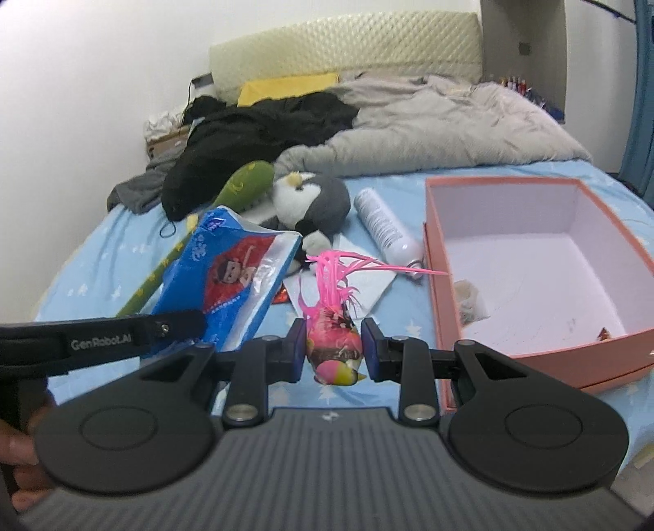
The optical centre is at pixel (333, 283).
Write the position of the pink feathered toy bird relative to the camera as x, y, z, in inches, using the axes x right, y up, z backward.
[0.0, -1.7, -5.0]

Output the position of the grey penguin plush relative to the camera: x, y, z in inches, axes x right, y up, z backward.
[-1.4, 3.2, -20.2]

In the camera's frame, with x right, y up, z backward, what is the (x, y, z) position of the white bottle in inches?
[4.0, 0.2, -17.6]

